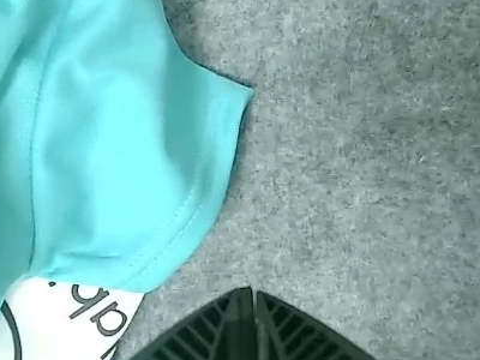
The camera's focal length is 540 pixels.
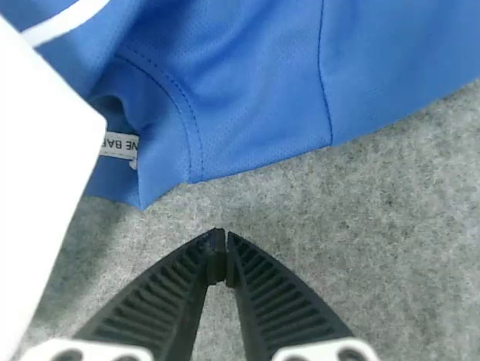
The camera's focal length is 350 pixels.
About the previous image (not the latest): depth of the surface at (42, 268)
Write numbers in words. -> Twenty-one centimetres
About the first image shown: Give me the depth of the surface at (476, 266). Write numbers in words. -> Twenty-three centimetres
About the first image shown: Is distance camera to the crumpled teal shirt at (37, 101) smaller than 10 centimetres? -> Nope
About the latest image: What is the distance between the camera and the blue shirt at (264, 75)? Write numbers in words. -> Thirteen centimetres
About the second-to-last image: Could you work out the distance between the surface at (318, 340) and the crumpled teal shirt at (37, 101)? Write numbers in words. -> Fourteen centimetres
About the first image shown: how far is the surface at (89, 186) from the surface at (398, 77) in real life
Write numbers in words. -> Fourteen centimetres
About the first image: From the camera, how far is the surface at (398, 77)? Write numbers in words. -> Twenty-four centimetres
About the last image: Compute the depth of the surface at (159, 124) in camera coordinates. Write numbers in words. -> Thirteen centimetres
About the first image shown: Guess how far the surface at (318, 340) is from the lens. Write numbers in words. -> Eleven centimetres
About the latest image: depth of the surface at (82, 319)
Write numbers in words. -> Fourteen centimetres
